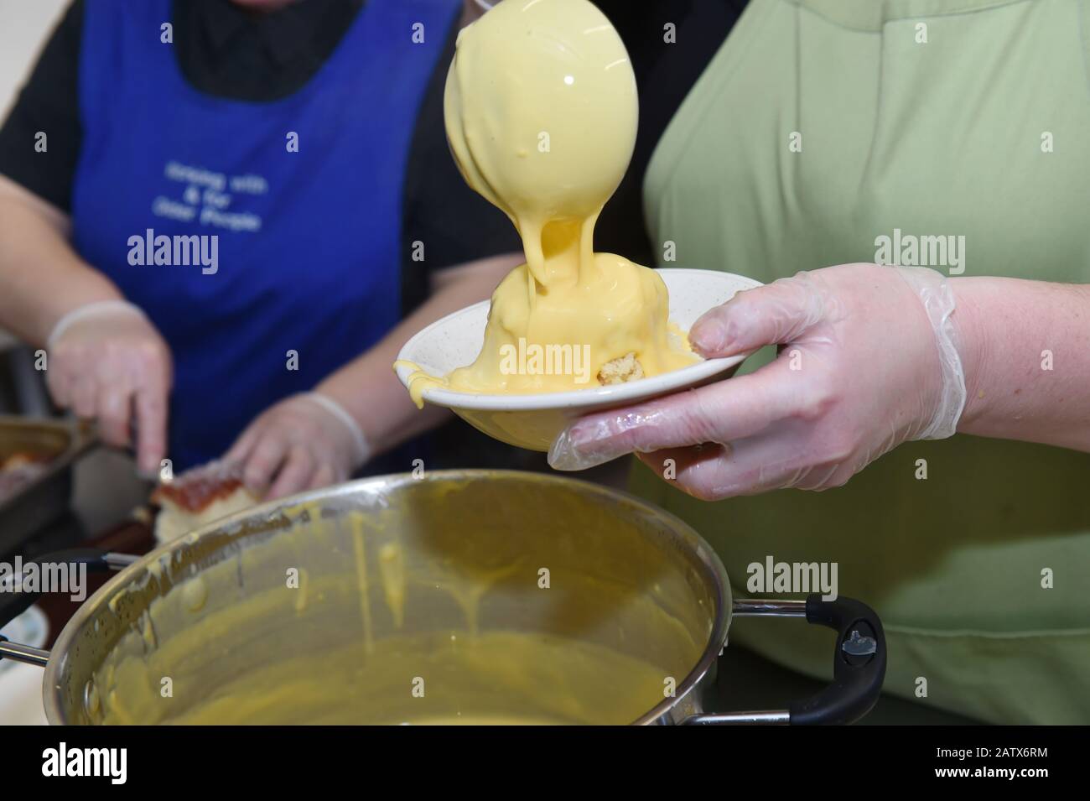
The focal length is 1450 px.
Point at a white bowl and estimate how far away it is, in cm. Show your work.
Location: (560, 405)
Edges: (407, 386), (760, 284)
Span in pixels = √((760 - 407)² + (386 - 284)²) = 367 px
Physical span ≈ 15.3 cm
Depth = focal length · physical span / span in pixels = 1450 · 15.3 / 367 = 60.4 cm
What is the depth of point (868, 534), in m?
0.758
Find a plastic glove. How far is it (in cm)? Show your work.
Location: (801, 396)
Edges: (556, 468), (952, 327)
Span in pixels = √((952 - 556)² + (468 - 327)²) = 420 px
Physical span ≈ 18.0 cm
Depth = focal length · physical span / span in pixels = 1450 · 18.0 / 420 = 62.1 cm
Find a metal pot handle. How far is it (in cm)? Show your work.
Location: (846, 663)
Edges: (691, 724), (881, 623)
Span in pixels = √((881 - 691)² + (724 - 623)²) = 215 px
Physical span ≈ 8.5 cm
Depth = focal length · physical span / span in pixels = 1450 · 8.5 / 215 = 57.3 cm
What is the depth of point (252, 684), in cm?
72.0
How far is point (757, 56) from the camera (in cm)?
79.6
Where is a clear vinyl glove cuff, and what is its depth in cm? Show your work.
Location: (945, 343)
Edges: (930, 269), (952, 435)
Span in pixels = √((952 - 930)² + (435 - 269)²) = 167 px
Physical span ≈ 7.4 cm
Depth = focal length · physical span / span in pixels = 1450 · 7.4 / 167 = 64.3 cm
